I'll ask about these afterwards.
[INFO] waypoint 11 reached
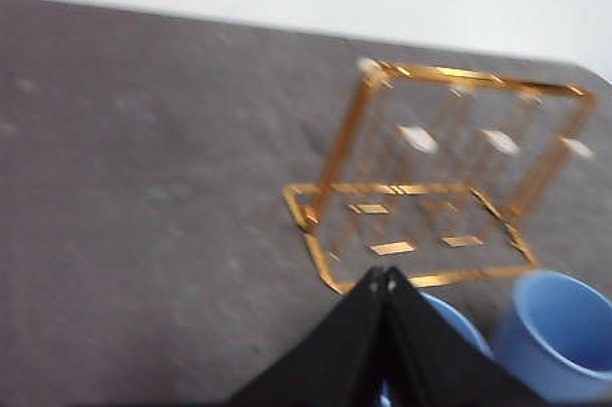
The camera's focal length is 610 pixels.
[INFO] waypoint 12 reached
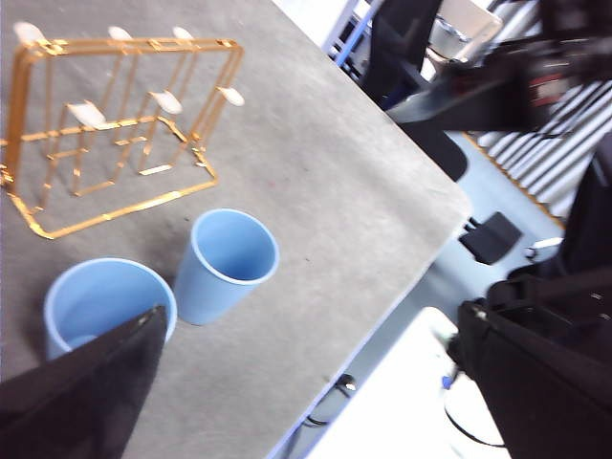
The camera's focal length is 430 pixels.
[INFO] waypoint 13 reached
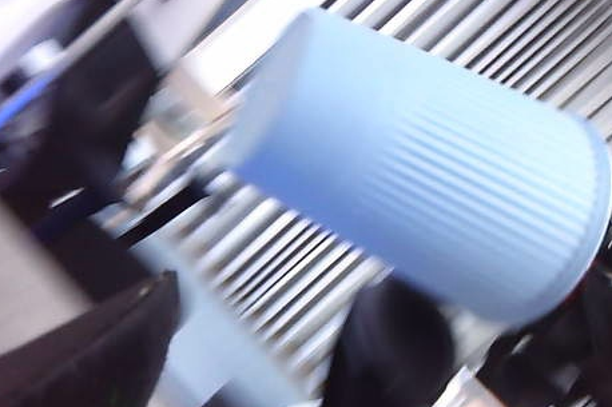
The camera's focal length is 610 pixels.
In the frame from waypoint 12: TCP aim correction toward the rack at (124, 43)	Left: 17 centimetres, then up: 9 centimetres.
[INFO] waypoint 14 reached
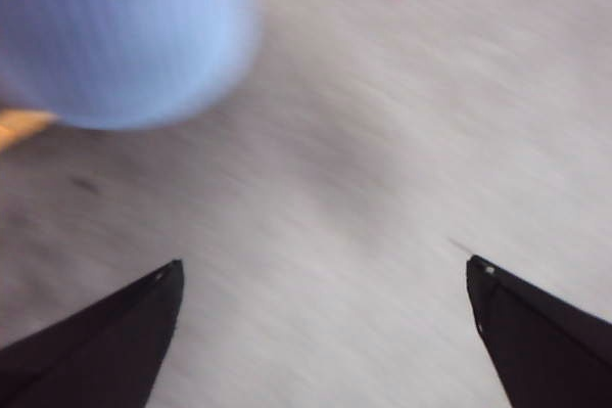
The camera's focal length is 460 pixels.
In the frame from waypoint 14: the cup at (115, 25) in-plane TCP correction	Left: 4 centimetres, then up: 7 centimetres.
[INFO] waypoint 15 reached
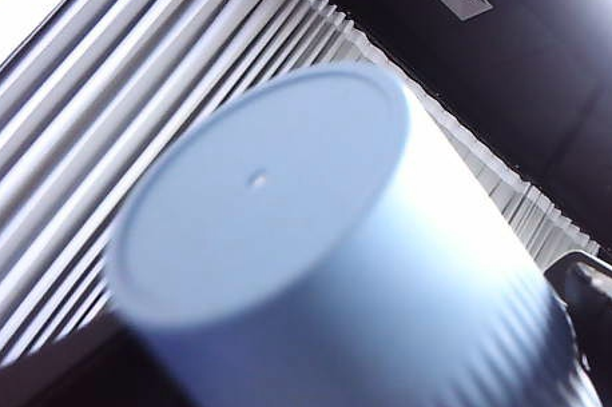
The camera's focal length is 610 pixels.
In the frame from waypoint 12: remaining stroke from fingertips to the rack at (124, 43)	32 centimetres.
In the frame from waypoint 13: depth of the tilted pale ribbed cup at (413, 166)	18 centimetres.
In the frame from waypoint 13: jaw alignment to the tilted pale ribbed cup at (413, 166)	Right: 1 centimetre, then up: 1 centimetre.
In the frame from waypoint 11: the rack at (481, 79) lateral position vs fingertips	Right: 8 centimetres.
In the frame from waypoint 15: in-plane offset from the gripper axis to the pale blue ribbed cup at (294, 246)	Left: 1 centimetre, then up: 3 centimetres.
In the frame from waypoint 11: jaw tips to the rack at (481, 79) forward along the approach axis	37 centimetres.
